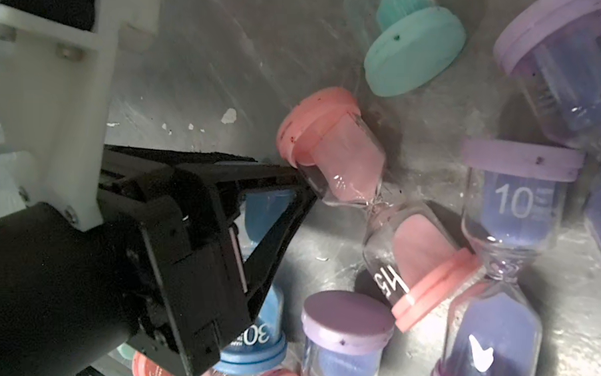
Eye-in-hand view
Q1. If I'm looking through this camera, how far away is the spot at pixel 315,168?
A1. ~8.2 inches

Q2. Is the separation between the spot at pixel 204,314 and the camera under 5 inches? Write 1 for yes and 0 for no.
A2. 0

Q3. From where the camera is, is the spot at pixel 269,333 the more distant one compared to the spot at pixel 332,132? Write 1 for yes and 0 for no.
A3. 1

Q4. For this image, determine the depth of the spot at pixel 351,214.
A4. ~9.1 inches

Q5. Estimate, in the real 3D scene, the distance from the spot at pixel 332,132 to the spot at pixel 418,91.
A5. ~1.8 inches

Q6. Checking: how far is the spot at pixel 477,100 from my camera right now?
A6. ~7.4 inches

